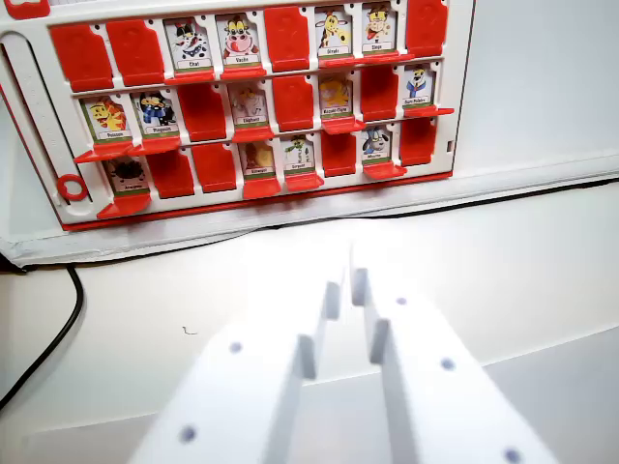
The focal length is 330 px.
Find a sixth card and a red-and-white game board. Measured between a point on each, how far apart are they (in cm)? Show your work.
Sixth card: pixel (333, 32), depth: about 22.5 cm
Red-and-white game board: pixel (28, 87), depth: about 20.7 cm
Difference in the image plane: about 19.6 cm
Depth difference = 22.5 - 20.7 = 1.8 cm
Distance = sqrt(difference in the image plane^2 + depth difference^2) = sqrt(19.6^2 + 1.8^2) = 19.7 cm
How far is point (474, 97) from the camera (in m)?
0.279
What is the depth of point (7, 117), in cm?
27.7
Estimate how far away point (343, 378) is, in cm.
25.3
